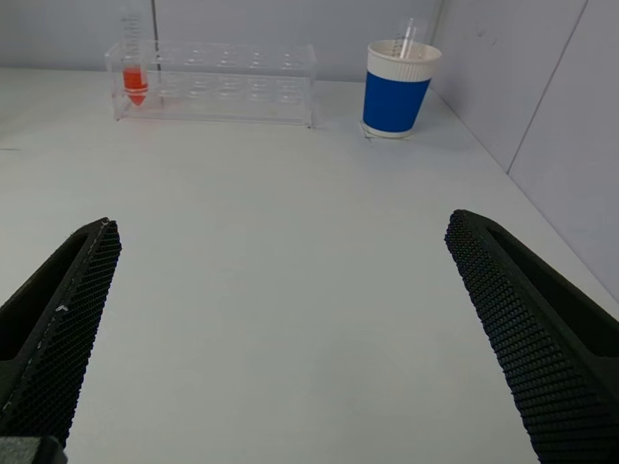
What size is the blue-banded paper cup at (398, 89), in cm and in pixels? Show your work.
True size ≈ 8.9 cm
Edges: (392, 137), (403, 58)
Size in pixels = √((403 − 392)² + (137 − 58)²) = 80 px
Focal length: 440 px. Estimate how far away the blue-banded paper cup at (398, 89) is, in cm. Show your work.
Distance from the camera = focal length × true size / size in pixels = 440 × 8.9 / 80 = 49.0 cm
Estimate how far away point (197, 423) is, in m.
0.224
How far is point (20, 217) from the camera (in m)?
0.359
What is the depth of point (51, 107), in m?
0.541
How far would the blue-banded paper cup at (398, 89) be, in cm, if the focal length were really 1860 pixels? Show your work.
Distance from the camera = focal length × true size / size in pixels = 1860 × 8.9 / 80 = 206.9 cm
